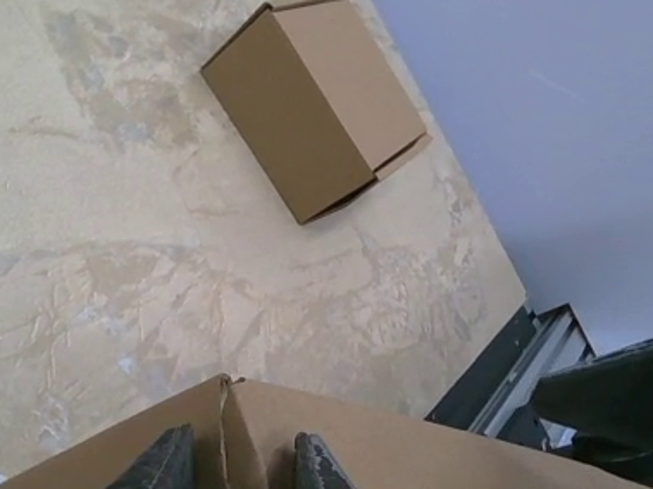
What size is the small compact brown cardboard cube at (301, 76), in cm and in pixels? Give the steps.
True size: about 11.2 cm
Edges: (257, 9), (370, 182)
Size in the image = sqrt((370 - 257)^2 + (182 - 9)^2) = 207 px
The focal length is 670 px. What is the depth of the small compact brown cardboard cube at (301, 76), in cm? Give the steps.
Distance = focal length * true size / size in the image = 670 * 11.2 / 207 = 36.3 cm
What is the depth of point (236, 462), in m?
0.141
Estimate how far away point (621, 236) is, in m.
0.621
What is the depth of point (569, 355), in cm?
64.4
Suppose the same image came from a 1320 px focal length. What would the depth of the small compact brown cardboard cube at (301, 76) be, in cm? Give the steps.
Distance = focal length * true size / size in the image = 1320 * 11.2 / 207 = 71.4 cm
